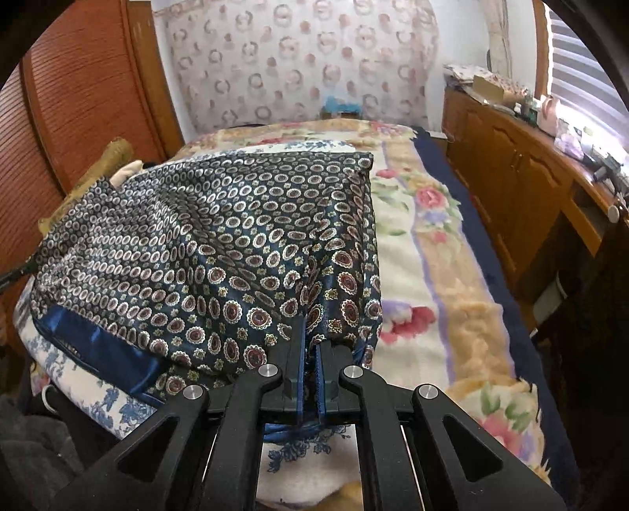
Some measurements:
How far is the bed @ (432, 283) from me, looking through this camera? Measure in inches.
19.0 inches

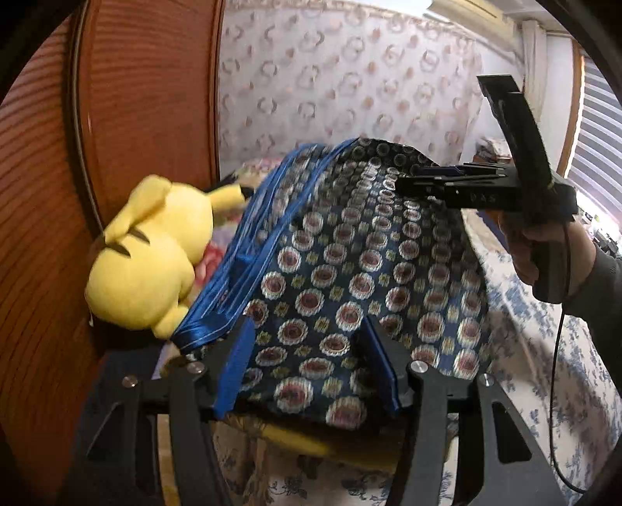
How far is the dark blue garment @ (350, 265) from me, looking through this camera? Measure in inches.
6.1 inches

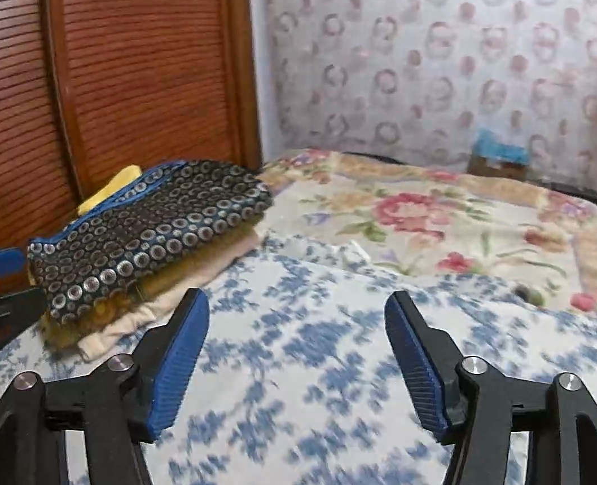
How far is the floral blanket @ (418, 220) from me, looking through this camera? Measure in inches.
41.4 inches

